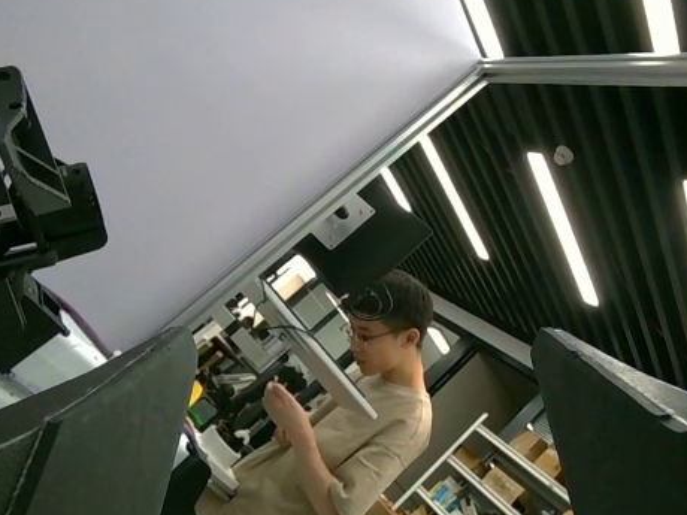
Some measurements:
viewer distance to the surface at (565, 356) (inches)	5.0
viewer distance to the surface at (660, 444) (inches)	3.3
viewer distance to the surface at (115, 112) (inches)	29.9
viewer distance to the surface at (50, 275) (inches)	30.3
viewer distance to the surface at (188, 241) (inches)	34.0
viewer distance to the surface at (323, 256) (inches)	42.1
